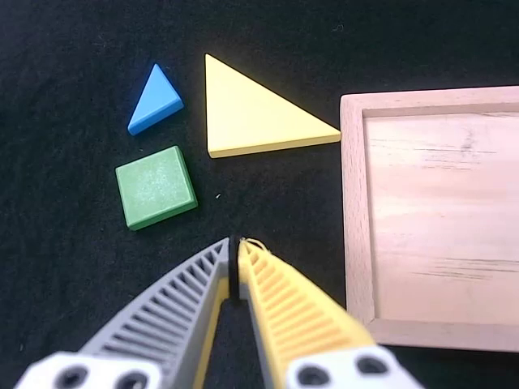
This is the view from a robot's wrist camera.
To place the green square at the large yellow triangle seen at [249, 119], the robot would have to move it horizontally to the right in the image.
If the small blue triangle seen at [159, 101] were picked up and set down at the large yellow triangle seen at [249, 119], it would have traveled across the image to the right.
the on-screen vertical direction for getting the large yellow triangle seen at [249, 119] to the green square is down
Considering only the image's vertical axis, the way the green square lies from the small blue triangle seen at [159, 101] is down.
